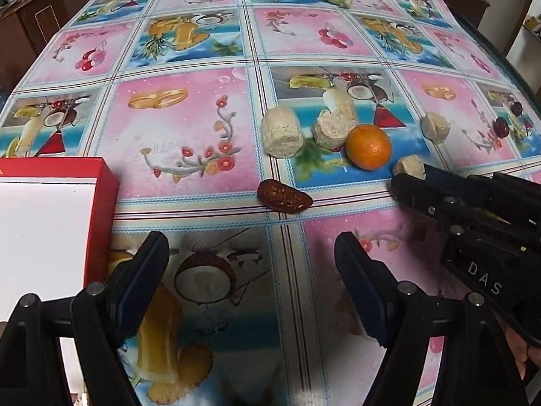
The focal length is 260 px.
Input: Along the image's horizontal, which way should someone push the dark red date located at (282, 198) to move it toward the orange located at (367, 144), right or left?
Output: right
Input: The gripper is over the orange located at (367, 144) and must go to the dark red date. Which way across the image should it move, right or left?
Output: left
